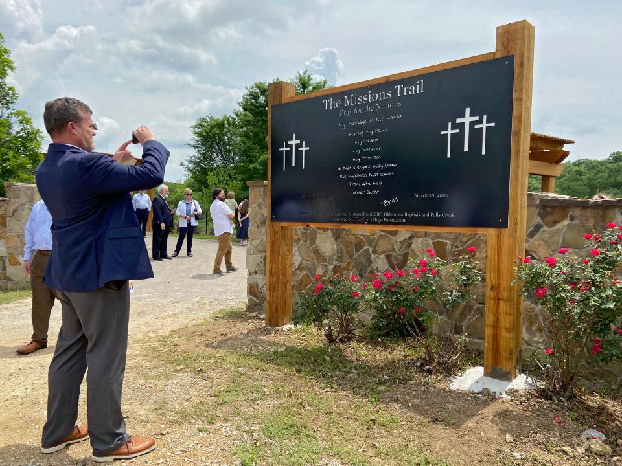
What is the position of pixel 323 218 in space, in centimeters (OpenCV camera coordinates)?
(14, -16, 488)

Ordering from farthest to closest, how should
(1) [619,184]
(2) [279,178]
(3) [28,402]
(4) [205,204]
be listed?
(1) [619,184] → (4) [205,204] → (2) [279,178] → (3) [28,402]

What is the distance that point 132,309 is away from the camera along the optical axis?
6590 millimetres

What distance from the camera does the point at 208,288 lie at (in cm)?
815

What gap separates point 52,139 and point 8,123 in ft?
37.6

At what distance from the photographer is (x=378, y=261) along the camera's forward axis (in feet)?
17.3

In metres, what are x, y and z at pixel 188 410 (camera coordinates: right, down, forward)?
(-0.90, 1.31, 3.24)

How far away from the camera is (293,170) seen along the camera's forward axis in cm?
516

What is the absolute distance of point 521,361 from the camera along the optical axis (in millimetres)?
3732

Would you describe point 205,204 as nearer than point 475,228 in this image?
No

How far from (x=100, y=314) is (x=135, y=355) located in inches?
89.0

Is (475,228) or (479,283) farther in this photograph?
(479,283)

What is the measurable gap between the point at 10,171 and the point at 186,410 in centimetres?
1067

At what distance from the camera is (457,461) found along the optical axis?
2564mm

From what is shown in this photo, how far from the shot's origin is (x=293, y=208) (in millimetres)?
5188

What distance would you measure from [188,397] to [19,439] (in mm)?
1116

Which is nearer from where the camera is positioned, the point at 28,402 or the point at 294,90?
the point at 28,402

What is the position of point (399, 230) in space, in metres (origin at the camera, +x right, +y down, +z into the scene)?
(1.01, -0.03, 5.04)

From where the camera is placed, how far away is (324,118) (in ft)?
15.9

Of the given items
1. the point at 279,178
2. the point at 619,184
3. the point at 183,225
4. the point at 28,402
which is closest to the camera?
the point at 28,402

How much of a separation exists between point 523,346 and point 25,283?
8.77 metres

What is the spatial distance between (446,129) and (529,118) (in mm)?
652

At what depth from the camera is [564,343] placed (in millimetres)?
3412
